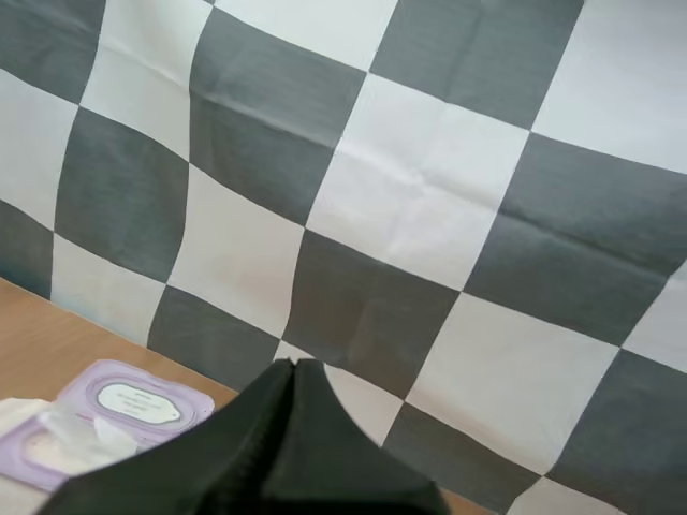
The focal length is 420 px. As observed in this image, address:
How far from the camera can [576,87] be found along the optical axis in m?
0.346

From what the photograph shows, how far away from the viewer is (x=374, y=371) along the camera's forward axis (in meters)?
0.456

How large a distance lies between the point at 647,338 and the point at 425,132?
280 mm

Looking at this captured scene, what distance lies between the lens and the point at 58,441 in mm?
280

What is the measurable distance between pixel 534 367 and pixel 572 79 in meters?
0.263

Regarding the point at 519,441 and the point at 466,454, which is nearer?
the point at 519,441

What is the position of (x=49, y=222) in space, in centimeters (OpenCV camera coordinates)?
(-36.7, -4.9, 51.0)

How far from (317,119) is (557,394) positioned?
35.3 cm

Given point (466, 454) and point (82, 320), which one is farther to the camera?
point (82, 320)

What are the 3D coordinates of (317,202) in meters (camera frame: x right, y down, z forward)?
(-0.027, -0.057, 0.397)

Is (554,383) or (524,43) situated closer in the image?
(524,43)

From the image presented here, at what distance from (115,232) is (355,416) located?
0.361m

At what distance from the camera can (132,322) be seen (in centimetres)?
51.7

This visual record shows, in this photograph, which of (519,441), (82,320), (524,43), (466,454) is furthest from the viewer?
(82,320)

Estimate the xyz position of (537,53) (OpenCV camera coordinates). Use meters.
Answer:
(0.162, -0.177, 0.350)

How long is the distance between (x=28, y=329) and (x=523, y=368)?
542 millimetres

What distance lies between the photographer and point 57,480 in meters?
0.254

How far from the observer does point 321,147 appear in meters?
0.389

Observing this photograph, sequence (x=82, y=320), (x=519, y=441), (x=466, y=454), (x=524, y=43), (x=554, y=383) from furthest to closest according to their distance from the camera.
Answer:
(x=82, y=320) → (x=466, y=454) → (x=519, y=441) → (x=554, y=383) → (x=524, y=43)

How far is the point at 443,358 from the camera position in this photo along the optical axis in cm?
42.0

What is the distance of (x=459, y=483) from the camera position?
0.475 meters

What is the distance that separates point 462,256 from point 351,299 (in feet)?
0.386

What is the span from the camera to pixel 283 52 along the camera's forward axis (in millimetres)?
384
